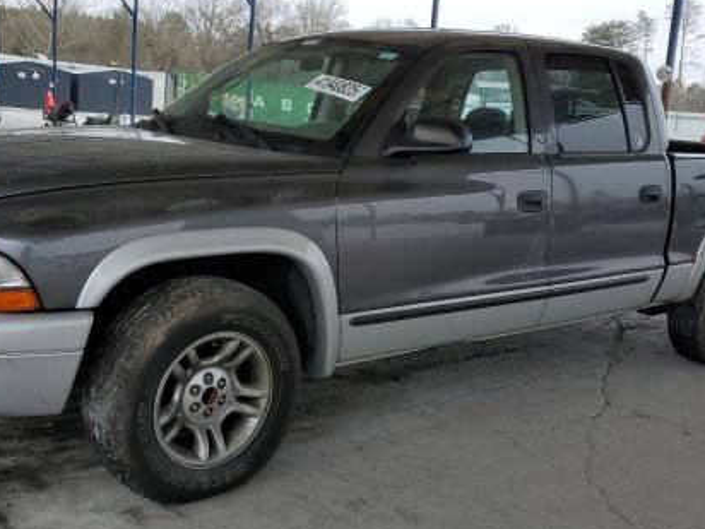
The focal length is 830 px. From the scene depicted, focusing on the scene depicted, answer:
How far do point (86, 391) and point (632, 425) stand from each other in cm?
268

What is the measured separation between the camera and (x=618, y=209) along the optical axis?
166 inches

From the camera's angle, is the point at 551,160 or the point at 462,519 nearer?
the point at 462,519

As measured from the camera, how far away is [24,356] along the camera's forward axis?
8.20 feet

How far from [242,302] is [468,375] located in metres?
2.13

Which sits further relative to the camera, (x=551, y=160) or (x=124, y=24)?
(x=124, y=24)

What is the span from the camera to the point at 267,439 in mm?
3086

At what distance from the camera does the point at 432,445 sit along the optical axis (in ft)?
12.1

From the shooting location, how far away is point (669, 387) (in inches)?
189

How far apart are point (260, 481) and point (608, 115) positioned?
8.43 ft

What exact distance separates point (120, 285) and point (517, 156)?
1881 millimetres

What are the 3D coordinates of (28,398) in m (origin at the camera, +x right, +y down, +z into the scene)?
(-1.02, 0.42, 2.58)

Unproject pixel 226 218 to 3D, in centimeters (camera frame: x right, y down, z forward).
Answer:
(-43, -16, 284)

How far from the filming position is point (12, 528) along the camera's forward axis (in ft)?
8.87

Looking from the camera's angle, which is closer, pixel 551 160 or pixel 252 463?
pixel 252 463

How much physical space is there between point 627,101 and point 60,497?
337cm

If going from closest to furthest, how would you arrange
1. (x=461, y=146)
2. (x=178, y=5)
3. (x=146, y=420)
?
1. (x=146, y=420)
2. (x=461, y=146)
3. (x=178, y=5)

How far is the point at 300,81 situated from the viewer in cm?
383

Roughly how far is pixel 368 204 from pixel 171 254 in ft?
2.77

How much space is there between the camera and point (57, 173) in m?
2.68

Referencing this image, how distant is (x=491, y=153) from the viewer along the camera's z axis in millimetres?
3703

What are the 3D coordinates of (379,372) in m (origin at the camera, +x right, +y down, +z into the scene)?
(0.14, 0.59, 4.56)

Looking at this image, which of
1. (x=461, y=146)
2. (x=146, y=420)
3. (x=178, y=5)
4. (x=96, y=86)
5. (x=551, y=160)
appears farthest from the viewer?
(x=178, y=5)
